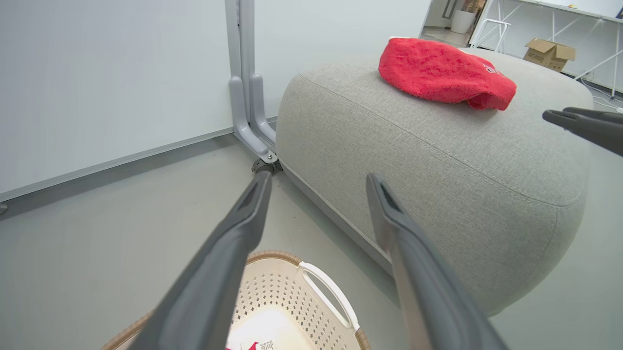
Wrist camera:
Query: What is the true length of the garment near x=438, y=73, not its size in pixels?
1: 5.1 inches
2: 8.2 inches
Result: 2
